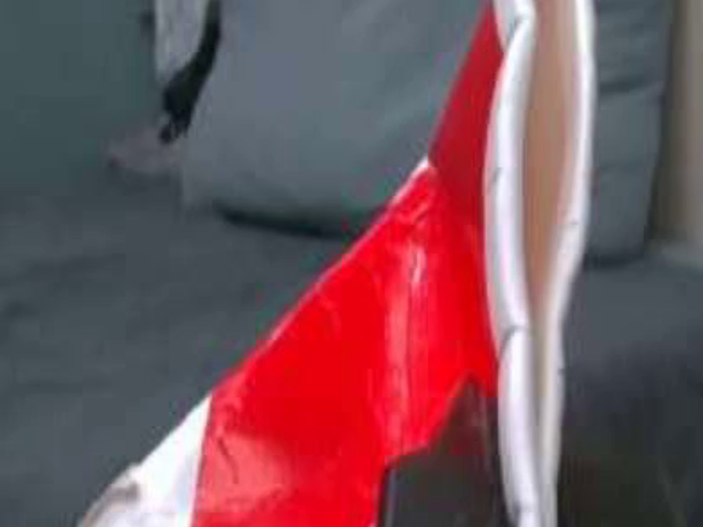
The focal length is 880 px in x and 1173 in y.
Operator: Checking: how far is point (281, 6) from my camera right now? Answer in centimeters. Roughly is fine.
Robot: 113 centimeters
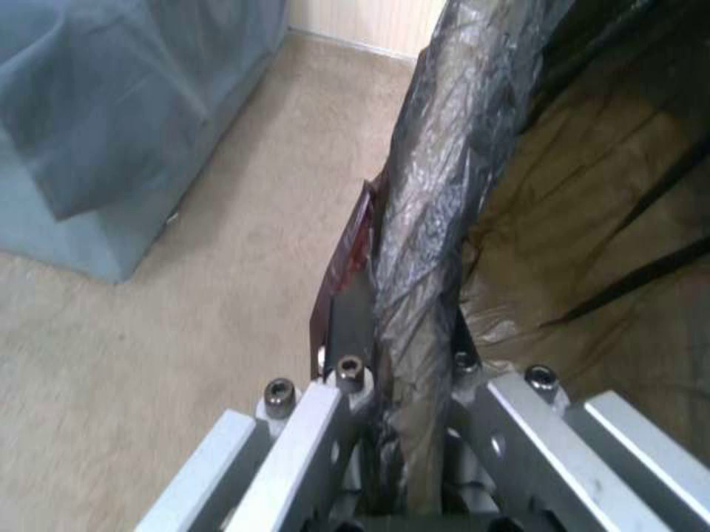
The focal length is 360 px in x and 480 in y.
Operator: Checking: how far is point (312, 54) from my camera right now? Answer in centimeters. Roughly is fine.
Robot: 95 centimeters
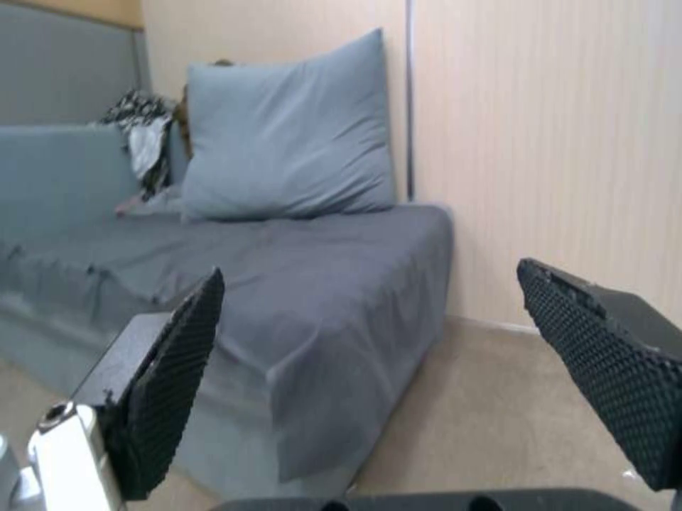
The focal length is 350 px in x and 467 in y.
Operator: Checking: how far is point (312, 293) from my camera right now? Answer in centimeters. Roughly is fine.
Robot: 44 centimeters
